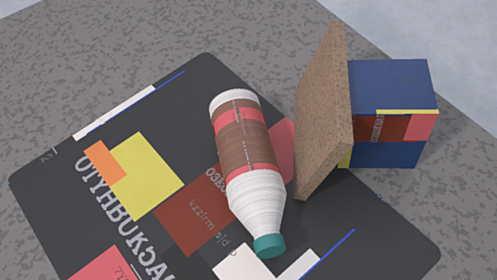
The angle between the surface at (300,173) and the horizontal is 70°.
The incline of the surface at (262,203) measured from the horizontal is 27°.
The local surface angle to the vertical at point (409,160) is 0°.
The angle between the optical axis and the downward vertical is 35°.
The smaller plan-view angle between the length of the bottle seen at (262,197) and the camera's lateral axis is 78°.
